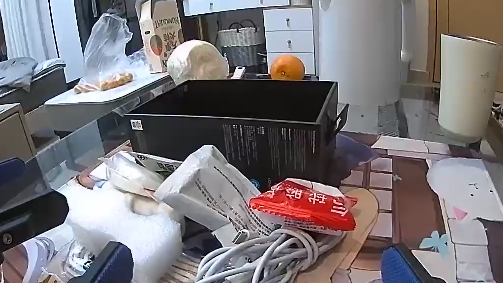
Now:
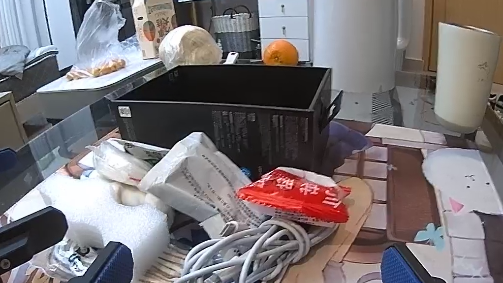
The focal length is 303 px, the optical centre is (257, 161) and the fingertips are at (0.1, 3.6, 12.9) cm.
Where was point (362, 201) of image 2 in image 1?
[368, 210]
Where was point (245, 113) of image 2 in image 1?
[254, 126]
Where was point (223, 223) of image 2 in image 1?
[234, 231]
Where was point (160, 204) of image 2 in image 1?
[174, 214]
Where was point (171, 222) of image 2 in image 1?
[184, 231]
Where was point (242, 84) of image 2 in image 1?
[250, 98]
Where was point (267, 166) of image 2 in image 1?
[277, 177]
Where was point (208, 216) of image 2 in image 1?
[220, 225]
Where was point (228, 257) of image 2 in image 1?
[239, 264]
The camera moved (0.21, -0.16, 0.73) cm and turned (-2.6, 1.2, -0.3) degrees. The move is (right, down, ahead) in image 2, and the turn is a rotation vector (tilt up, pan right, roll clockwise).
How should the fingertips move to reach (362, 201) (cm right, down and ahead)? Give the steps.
Same point in image 1: (368, 210)
Lens distortion: small
With the camera's turn undone = (368, 210) rotated by (2.6, -1.2, 0.3) degrees = (360, 196)
Disparity in y = 196 - 201 = -5 px, too small to triangulate
Estimated depth ≈ 22.0 cm
Right of the camera ≈ 8.0 cm
Down from the camera ≈ 3.0 cm
Offset = (right, down, depth) - fingertips = (8.0, 3.0, 22.0) - (0.1, 3.6, 12.9) = (7.9, -0.6, 9.1) cm
Would closing now pinch that exact spot? no
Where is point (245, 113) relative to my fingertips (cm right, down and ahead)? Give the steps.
Same point in image 1: (254, 126)
Lens distortion: small
With the camera's turn undone = (254, 126) rotated by (2.6, -1.2, 0.3) degrees = (248, 112)
Disparity in x = 248 - 245 = 3 px, too small to triangulate
Estimated depth ≈ 20.2 cm
Right of the camera = (x - centre x) × depth / focal length = (245 - 257) × 20.2 / 303 = -0.8 cm
Down from the camera = (y - centre y) × depth / focal length = (113 - 161) × 20.2 / 303 = -3.2 cm
Offset = (right, down, depth) - fingertips = (-0.8, -3.2, 20.2) - (0.1, 3.6, 12.9) = (-0.9, -6.8, 7.3) cm
Would closing now pinch that exact spot? no
